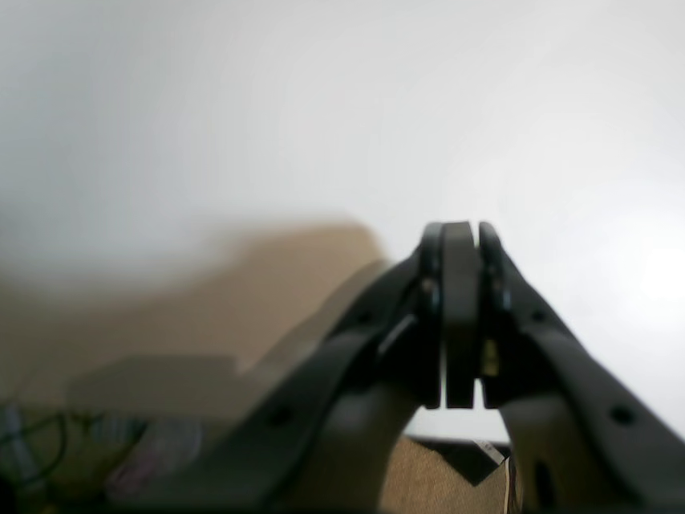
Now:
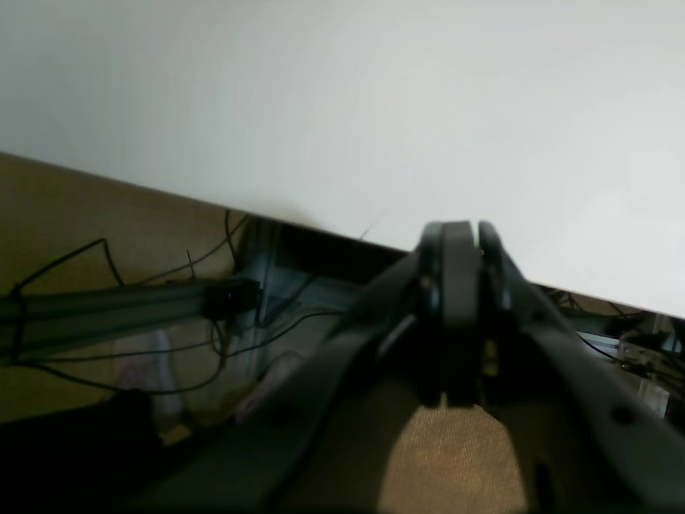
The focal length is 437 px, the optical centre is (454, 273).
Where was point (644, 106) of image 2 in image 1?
[374, 193]
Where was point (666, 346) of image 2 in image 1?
hidden
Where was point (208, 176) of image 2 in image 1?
out of view
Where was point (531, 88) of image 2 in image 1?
[233, 180]
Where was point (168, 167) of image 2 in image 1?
out of view
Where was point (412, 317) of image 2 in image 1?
on the gripper
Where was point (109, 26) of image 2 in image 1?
out of view
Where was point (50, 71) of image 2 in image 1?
out of view
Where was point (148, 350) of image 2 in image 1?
out of view
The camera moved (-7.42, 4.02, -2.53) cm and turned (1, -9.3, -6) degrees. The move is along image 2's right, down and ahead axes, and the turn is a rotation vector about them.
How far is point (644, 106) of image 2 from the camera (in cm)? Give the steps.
Match in image 1: (374, 193)
Lens distortion: small
Without the rotation = (374, 193) rotated by (-1, 9.3, 6) degrees = (454, 198)
Shift in x = 454 − 644 = -190 px
Pixels from centre = 454 − 454 = 0 px
Depth = (focal length × move right − pixels from centre × move ahead) / shift = (437 × (-7.42) − 0 × (-2.53)) / (-190) = (-3242.54 − 0) / (-190) = -3242.54 / (-190) = 17.1 cm
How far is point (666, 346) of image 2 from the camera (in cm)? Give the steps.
Match in image 1: hidden, so can't triangulate
Estimated depth ≈ 80.3 cm
